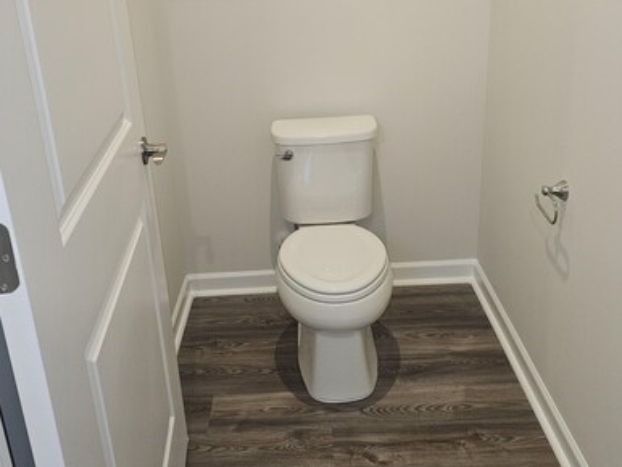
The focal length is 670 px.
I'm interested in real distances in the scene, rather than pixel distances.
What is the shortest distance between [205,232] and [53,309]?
171 cm

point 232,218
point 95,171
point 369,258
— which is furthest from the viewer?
point 232,218

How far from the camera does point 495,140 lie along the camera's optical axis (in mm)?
2308

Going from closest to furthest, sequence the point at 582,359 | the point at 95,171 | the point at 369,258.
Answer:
the point at 95,171
the point at 582,359
the point at 369,258

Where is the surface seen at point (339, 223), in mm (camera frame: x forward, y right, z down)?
(2355, 98, -38)

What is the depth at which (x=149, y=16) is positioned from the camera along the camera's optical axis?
2.17 metres

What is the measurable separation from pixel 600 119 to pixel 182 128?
56.0 inches

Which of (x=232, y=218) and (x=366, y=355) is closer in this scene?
(x=366, y=355)

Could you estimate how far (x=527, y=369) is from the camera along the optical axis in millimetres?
2130

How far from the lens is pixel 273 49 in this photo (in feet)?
7.46

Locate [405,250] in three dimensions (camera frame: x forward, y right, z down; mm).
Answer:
(2660, 369, 64)

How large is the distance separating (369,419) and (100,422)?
111cm

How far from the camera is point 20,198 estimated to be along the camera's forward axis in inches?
30.6

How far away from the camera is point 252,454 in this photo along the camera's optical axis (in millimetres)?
1946

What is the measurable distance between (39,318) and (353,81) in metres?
1.70

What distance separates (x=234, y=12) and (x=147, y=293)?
3.81ft

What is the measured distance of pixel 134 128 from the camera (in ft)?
4.62

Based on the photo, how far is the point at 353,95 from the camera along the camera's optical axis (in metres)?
2.36

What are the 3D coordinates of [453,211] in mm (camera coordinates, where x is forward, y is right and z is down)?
(2587, 544, -86)

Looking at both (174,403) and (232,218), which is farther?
(232,218)

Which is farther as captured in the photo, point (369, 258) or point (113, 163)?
point (369, 258)

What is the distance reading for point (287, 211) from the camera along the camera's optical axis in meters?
2.34

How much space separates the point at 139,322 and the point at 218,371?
0.95m
